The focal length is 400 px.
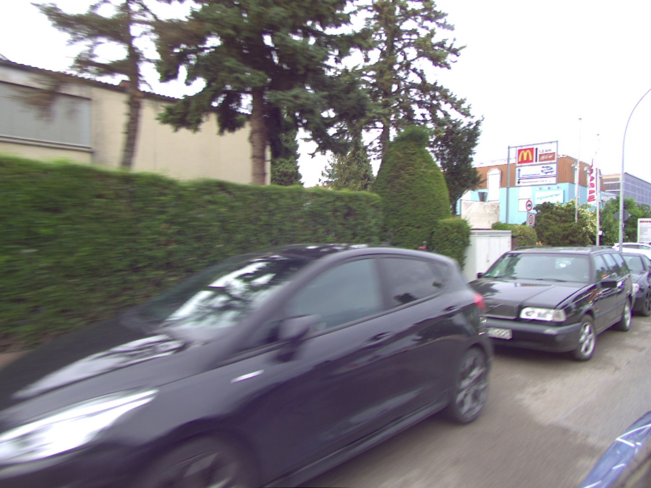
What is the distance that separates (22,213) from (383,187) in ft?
25.6

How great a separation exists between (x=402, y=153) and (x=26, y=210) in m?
8.28

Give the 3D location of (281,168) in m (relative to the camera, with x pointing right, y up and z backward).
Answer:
(-2.54, 4.13, -22.87)

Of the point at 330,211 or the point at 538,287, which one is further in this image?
the point at 330,211

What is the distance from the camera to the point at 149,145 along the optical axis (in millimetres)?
14094

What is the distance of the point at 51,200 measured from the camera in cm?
426

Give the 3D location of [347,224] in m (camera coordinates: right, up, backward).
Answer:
(0.39, 0.35, -7.42)

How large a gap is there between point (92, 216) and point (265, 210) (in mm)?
2433

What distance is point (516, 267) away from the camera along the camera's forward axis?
7.55m

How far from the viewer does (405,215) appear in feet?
32.5

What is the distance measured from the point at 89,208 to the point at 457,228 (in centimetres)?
787

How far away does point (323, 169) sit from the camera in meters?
38.1

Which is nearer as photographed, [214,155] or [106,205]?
[106,205]

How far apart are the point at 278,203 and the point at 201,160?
10240mm

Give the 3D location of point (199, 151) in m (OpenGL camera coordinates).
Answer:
(-4.90, 3.46, -15.39)

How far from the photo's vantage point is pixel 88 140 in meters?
12.9

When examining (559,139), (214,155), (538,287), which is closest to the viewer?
(538,287)

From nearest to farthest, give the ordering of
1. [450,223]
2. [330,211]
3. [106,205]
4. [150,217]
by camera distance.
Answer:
[106,205]
[150,217]
[330,211]
[450,223]

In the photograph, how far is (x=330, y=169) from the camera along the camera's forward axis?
37.6m

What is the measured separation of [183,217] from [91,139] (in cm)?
1007

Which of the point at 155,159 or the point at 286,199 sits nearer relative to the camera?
the point at 286,199

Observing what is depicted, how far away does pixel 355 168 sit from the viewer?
36.7 m

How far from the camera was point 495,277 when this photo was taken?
6.40 meters
